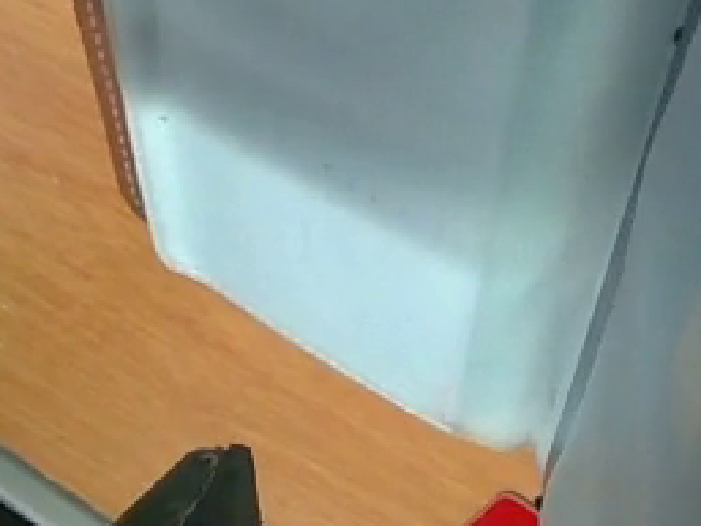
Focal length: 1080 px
Operator: depth check: the spot at pixel (121, 325) beyond the spot at pixel (642, 36)?
Robot: yes
Operator: Let me know the depth of the spot at pixel (443, 352). Roughly is fine.
Robot: ~13 centimeters
Operator: I want to know how far the spot at pixel (216, 426) is from the camera. Roughly is fine.
Robot: ~23 centimeters
Operator: The spot at pixel (443, 352) and the spot at pixel (385, 306): distance? Roughly is fine.
Robot: ~1 centimeter
Operator: Please tell me the depth of the spot at pixel (385, 306) as seen from the camera. Roughly is fine.
Robot: ~13 centimeters
Operator: For the log: distance between the spot at pixel (541, 372) and the spot at pixel (121, 325)? Roughly is fine.
Robot: ~12 centimeters
